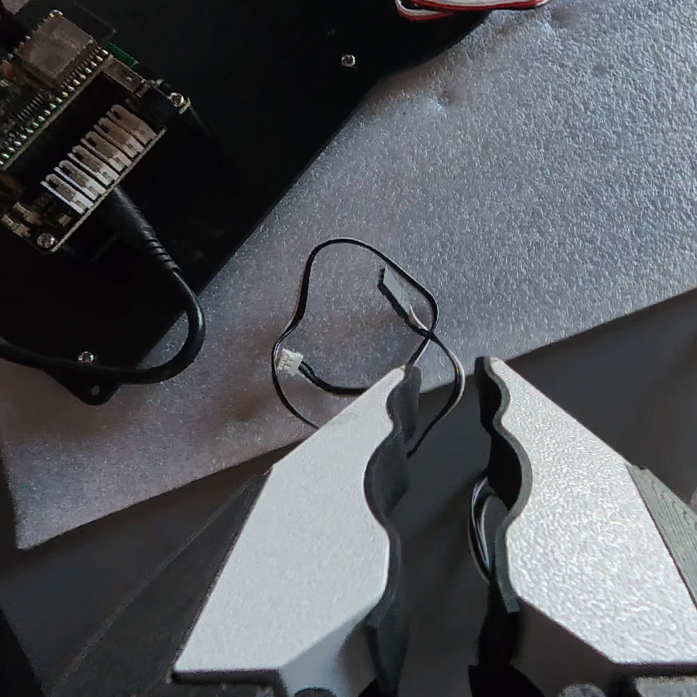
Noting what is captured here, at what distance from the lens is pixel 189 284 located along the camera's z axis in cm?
19.4

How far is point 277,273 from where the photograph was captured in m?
0.201

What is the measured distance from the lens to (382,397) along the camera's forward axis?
4.64 inches

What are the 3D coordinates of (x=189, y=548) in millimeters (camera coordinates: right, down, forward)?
(-24, 31, 84)

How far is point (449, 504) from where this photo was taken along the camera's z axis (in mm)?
168

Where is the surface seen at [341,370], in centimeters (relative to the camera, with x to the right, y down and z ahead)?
(-0.1, 0.8, 18.6)

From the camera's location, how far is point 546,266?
0.597ft

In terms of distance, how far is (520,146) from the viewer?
0.647ft

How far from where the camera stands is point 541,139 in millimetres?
197

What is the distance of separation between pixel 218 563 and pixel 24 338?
0.508 ft

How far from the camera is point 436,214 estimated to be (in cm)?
19.6

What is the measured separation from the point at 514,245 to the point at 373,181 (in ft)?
0.188

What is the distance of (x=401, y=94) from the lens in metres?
0.214

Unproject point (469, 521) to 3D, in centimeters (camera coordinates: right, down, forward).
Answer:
(4.0, 5.7, 16.4)
